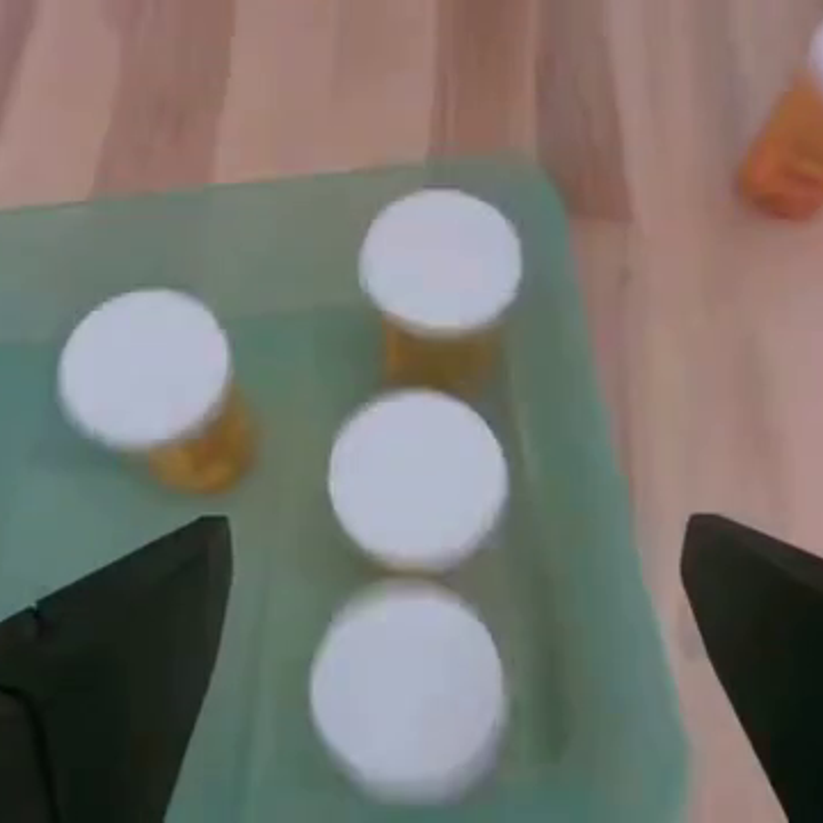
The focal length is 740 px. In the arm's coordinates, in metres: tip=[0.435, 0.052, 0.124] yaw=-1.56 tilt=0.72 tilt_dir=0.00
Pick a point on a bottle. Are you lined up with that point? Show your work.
Bottle: pixel (403, 664)
Spot straight below the gripper: (435, 596)
Error right in the image ≈ -0.007 m
Error up in the image ≈ -0.015 m
Image right, in the arm's axes = (cos(yaw), sin(yaw)) = (cos(-1.56), sin(-1.56)) = (0.011, -1.000)
Image up, in the arm's axes = (-sin(yaw), cos(yaw)) = (1.000, 0.011)
Move = error right × image right + error up × image up = -0.007 × (0.011, -1.000) + (-0.015) × (1.000, 0.011) = (-0.015, 0.007) m
Target = tip + move = (0.435, 0.052) + (-0.015, 0.007) = (0.420, 0.059) m
Length of the move = √((-0.015)² + 0.007²) = 0.017 m
Lined up (within 0.02 m)? 0.017 < 0.02, so yes
